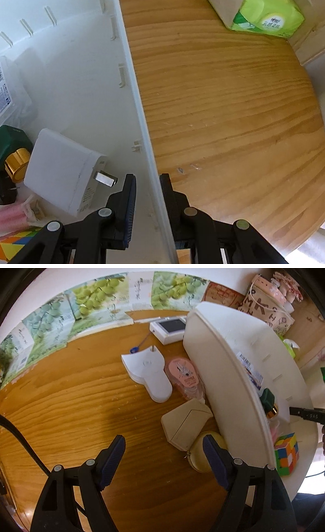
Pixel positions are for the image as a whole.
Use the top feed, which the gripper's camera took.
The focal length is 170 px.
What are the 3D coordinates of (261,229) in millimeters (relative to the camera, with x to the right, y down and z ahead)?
(151, 142, 193)

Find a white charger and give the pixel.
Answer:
[59, 175]

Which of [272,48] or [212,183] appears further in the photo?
[272,48]

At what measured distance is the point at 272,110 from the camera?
8.78 inches

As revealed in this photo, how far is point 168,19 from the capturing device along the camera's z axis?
0.229 metres

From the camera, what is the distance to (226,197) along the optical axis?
0.195 metres

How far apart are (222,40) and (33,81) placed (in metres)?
0.290

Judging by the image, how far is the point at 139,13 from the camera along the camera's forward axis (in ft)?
0.742

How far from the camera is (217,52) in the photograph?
227 millimetres

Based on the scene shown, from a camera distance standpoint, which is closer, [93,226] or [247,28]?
[93,226]

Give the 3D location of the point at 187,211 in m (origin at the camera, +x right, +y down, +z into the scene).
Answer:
(0.014, 0.040, 0.080)

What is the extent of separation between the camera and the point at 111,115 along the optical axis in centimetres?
19.0

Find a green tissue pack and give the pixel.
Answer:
[256, 0]

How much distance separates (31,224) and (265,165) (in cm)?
30.5

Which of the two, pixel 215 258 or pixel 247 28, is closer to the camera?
pixel 215 258

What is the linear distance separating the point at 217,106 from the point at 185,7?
18.7 cm

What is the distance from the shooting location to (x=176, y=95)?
208mm

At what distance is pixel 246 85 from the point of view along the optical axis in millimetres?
224

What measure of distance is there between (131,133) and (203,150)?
0.087 metres
